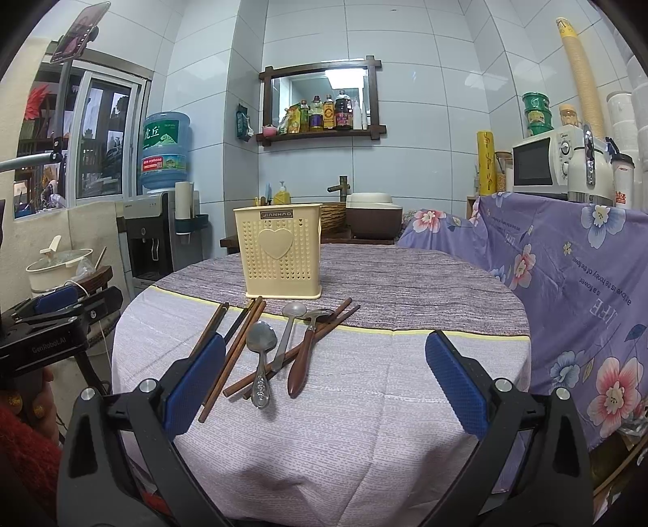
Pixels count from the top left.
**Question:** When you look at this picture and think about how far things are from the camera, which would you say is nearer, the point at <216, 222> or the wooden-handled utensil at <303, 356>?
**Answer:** wooden-handled utensil at <303, 356>

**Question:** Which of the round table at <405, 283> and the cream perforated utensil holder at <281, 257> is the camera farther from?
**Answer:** round table

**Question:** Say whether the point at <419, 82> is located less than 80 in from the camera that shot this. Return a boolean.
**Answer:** True

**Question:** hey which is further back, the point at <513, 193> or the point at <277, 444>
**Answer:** point at <513, 193>

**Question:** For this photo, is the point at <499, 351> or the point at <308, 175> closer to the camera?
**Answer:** point at <499, 351>

